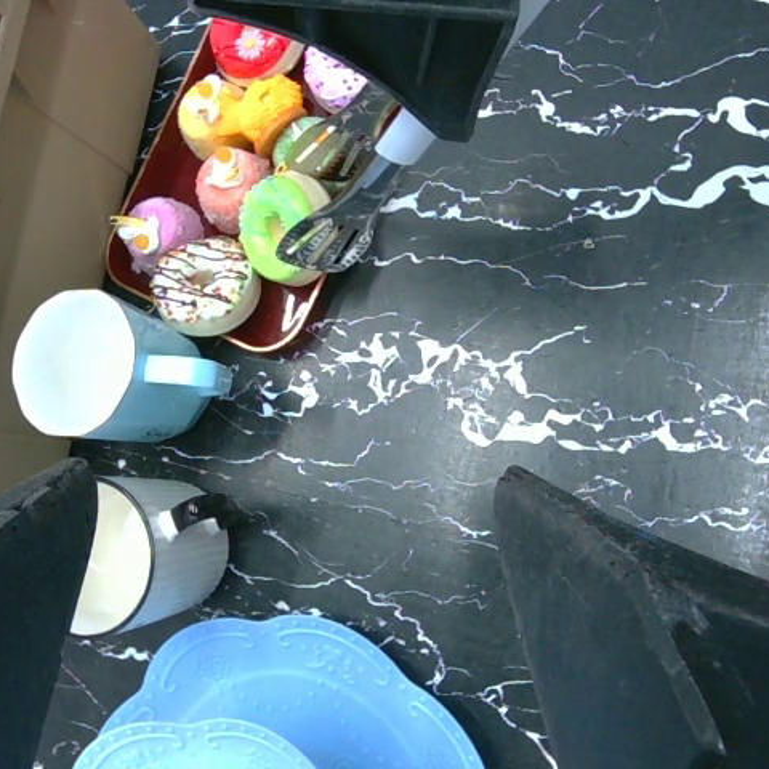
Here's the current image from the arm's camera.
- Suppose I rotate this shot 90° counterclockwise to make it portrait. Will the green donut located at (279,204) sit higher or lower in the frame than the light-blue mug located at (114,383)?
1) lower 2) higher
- 2
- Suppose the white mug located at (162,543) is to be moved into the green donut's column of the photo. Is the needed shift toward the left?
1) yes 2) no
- 2
